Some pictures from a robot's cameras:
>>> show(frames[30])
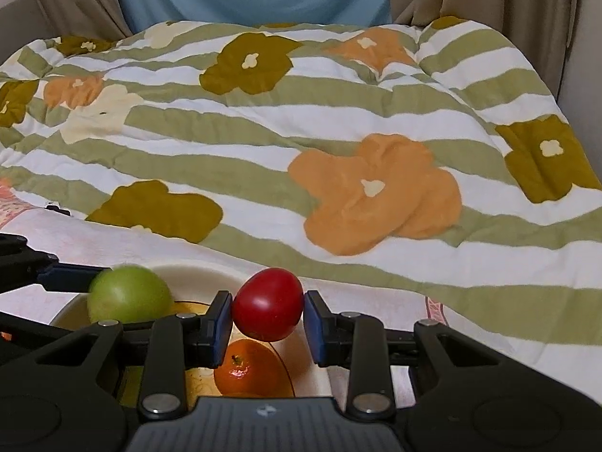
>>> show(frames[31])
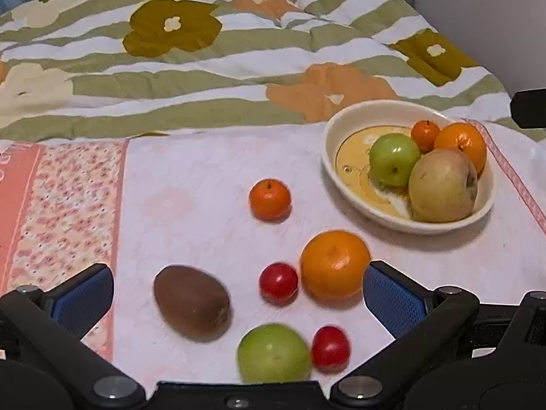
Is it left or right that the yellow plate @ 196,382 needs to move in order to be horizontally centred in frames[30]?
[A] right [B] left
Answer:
A
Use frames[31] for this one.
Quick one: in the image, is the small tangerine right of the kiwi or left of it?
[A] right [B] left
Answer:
A
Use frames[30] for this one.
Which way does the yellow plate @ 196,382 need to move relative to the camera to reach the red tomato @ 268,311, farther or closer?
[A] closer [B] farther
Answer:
A
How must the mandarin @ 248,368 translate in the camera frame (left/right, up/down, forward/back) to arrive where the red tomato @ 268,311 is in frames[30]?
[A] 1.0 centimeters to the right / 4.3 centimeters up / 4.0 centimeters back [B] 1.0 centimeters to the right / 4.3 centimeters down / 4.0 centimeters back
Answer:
A
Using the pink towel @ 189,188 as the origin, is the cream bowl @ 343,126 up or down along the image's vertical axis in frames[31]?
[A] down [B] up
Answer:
B
